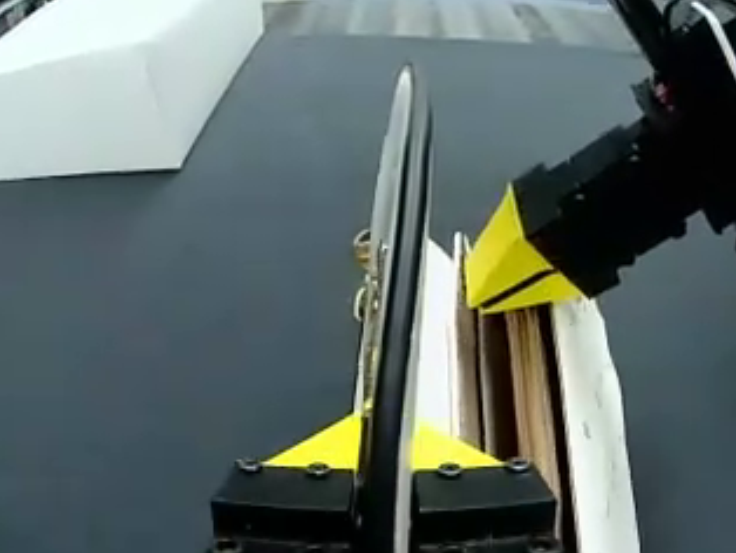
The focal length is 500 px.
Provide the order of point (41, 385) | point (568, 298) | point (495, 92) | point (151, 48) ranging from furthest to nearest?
point (495, 92)
point (151, 48)
point (41, 385)
point (568, 298)

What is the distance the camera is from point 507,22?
0.754 metres

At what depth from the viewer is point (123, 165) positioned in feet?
1.555

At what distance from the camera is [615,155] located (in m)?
0.137

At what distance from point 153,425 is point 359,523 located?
26.1 centimetres

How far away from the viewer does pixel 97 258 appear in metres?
0.403

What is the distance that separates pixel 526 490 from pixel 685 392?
0.969ft

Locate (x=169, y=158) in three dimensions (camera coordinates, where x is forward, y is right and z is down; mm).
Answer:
(471, -204, -119)

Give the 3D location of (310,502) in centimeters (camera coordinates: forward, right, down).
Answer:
(8.1, -1.0, 4.0)

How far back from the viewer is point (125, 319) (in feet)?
1.173

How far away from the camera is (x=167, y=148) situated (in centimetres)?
46.3

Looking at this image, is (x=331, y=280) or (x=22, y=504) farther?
(x=331, y=280)

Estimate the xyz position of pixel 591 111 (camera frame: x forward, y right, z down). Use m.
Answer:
(0.544, 0.276, -0.201)

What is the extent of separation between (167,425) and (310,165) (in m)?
0.286

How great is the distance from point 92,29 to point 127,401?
38.6 centimetres

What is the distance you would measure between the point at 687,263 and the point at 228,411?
0.392 metres

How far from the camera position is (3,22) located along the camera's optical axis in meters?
2.327

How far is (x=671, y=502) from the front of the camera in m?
0.246

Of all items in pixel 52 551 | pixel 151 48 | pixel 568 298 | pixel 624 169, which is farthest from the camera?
pixel 151 48

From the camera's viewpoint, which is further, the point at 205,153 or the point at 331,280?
the point at 205,153

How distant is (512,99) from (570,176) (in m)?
0.463

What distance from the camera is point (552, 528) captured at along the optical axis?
77 millimetres

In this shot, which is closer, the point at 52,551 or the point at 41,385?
the point at 52,551
